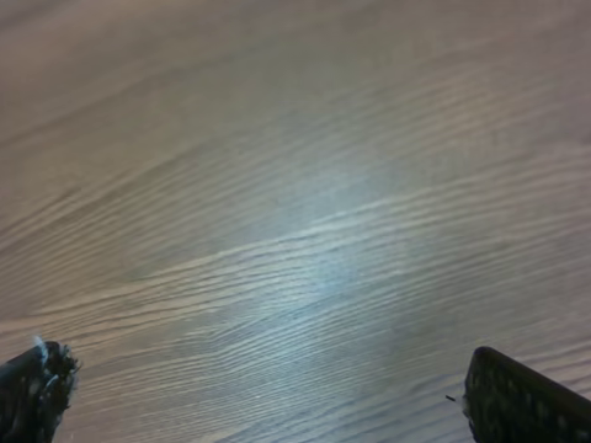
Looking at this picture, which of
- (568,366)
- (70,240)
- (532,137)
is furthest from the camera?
(70,240)

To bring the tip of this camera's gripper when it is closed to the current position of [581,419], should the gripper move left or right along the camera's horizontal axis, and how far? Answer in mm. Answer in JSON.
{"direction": "right", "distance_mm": 51}

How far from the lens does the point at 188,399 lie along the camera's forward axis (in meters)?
0.379

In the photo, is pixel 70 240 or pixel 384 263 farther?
pixel 70 240

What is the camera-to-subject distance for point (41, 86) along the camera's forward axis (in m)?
0.466

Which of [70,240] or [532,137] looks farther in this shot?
[70,240]

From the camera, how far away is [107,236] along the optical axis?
0.420 m

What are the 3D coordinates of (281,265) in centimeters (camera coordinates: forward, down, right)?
(39.0, 4.2, -1.4)

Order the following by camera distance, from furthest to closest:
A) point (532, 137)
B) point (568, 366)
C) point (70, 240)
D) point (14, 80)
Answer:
point (14, 80)
point (70, 240)
point (532, 137)
point (568, 366)

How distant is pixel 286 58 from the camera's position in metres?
0.428

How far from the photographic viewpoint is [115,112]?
17.54 inches

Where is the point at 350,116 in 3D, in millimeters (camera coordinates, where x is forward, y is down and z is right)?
(407, -106, 55)

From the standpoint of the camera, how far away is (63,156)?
1.459ft

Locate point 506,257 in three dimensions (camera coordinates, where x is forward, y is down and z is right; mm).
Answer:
(364, 32, 187)

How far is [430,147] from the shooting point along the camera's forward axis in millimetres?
390

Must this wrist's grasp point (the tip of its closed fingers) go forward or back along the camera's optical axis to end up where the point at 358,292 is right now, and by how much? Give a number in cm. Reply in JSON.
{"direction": "forward", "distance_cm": 28.1}

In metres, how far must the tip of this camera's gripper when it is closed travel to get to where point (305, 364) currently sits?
0.293

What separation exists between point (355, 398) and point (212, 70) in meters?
0.365

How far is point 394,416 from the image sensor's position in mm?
353

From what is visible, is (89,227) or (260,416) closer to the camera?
(260,416)

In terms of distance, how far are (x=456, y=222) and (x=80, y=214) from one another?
389 mm

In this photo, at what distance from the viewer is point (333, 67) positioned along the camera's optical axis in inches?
16.48

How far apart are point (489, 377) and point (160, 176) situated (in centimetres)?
39.2

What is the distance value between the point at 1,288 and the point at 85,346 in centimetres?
12.5

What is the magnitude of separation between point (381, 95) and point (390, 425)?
31.0 centimetres

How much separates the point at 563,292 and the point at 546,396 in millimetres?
338

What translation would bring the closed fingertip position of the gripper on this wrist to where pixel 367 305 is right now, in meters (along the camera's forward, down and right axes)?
(0.278, 0.043, 0.071)
